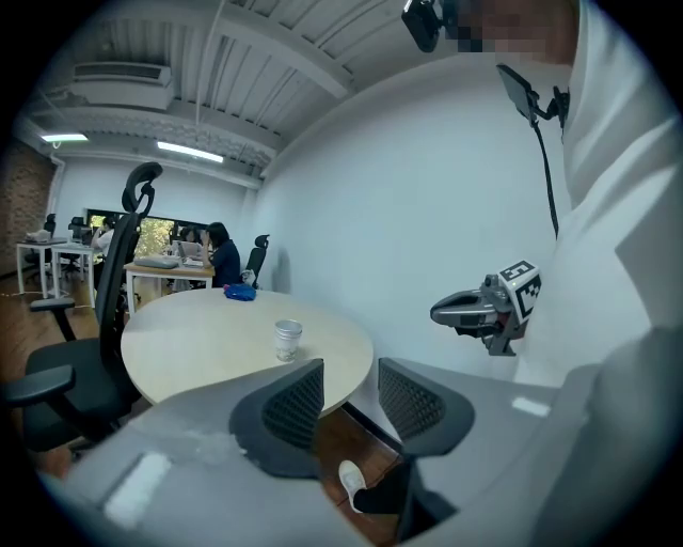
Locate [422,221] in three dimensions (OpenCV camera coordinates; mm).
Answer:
(370, -265, 714)

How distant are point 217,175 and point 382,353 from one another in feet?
11.59

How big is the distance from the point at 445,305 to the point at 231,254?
63.37 inches

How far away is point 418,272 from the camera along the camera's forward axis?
2.375 ft

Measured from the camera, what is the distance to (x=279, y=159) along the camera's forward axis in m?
1.99

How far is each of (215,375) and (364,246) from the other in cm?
89.1

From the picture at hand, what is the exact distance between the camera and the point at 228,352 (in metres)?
0.36

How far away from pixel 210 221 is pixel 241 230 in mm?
618

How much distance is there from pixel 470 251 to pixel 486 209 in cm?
19.2

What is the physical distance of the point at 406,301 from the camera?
0.76m

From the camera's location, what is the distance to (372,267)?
906 mm

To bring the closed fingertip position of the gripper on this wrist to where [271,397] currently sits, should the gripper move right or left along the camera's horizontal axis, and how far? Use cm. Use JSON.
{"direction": "left", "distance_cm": 4.0}

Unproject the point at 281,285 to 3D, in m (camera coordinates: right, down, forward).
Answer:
(-0.704, 0.102, 1.696)

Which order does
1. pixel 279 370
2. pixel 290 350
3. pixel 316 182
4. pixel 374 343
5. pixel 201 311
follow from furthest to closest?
pixel 316 182
pixel 374 343
pixel 201 311
pixel 290 350
pixel 279 370

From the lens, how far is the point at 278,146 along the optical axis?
1873mm

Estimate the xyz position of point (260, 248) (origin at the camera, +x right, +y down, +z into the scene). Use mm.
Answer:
(-922, -307, 1629)

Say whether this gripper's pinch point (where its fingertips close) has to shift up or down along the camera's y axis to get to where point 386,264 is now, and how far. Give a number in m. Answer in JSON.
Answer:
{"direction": "up", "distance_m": 0.118}

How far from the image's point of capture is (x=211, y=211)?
2.38 meters

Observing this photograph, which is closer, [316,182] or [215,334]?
[215,334]

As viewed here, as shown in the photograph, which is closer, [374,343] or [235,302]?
[235,302]

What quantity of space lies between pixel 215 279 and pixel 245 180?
89.03 inches

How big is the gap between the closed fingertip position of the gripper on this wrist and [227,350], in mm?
447

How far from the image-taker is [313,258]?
130.4cm

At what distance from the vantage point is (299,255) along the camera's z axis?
145.2 cm

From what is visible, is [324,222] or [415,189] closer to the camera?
[415,189]

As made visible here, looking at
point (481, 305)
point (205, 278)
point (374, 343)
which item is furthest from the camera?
point (205, 278)

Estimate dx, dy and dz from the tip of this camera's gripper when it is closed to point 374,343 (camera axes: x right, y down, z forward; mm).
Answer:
(155, 330, 765)
